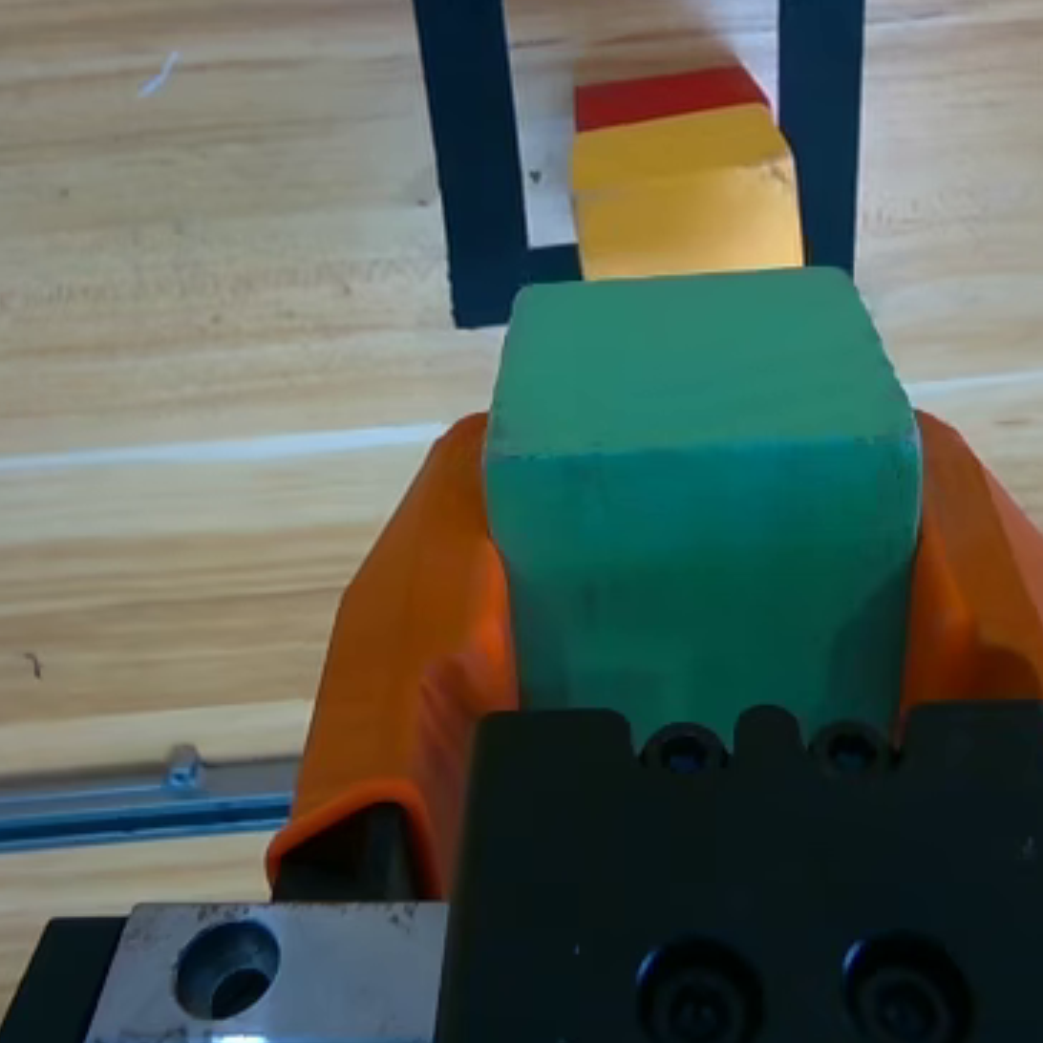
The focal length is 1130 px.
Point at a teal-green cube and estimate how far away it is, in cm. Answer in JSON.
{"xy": [703, 465], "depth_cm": 10.7}
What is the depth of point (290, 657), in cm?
33.3
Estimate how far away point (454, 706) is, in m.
0.098
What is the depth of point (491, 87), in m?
0.260
